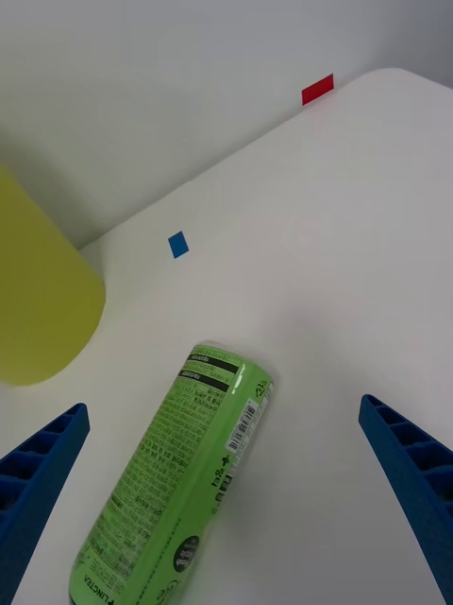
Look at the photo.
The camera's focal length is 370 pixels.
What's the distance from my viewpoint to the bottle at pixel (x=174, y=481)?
approximately 0.211 meters
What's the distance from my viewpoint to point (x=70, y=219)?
approximately 0.480 meters
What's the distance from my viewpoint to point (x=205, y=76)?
approximately 0.410 meters
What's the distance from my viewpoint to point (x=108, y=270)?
approximately 0.453 meters
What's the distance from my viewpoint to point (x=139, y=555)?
approximately 0.197 meters
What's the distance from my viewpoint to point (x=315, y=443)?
approximately 0.250 meters
